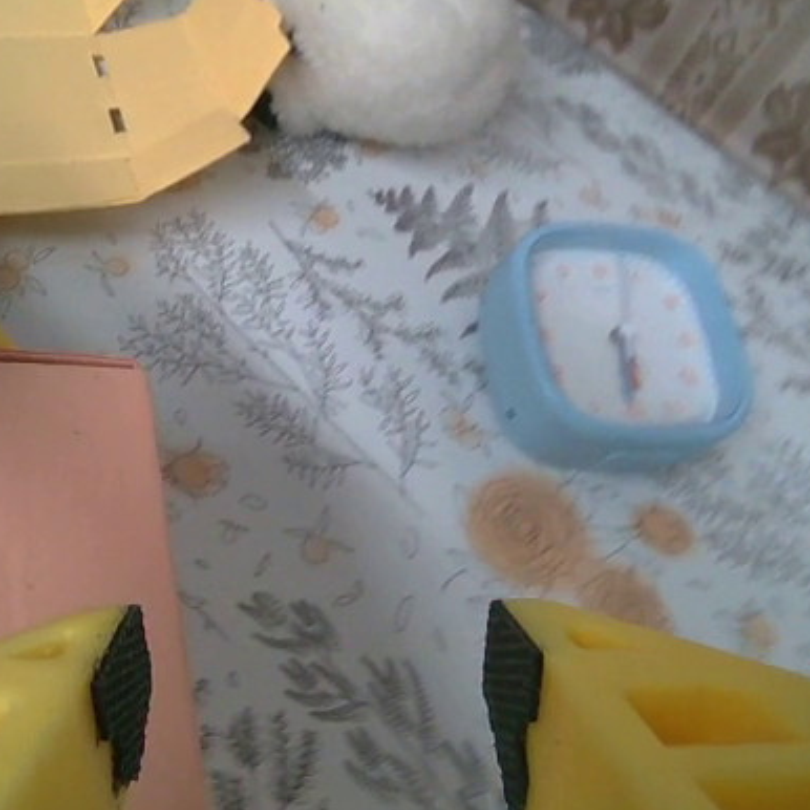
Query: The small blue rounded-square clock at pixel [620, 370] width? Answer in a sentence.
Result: The small blue rounded-square clock at pixel [620, 370] has a width of 0.098 m.
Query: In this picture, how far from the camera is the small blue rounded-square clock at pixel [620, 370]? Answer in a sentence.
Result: Relative to the camera, the small blue rounded-square clock at pixel [620, 370] sits at a depth of 0.302 m.
